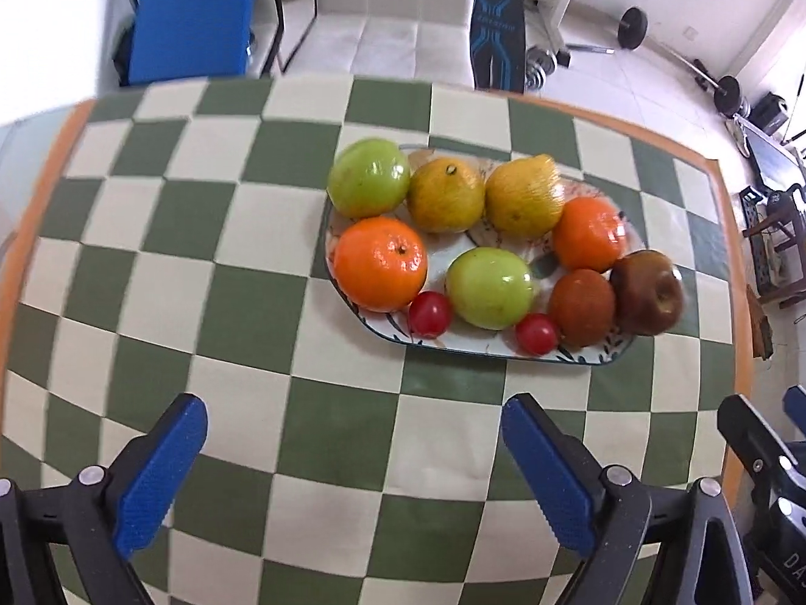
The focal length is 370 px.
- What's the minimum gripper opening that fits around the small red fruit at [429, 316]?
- Around 2.9 cm across.
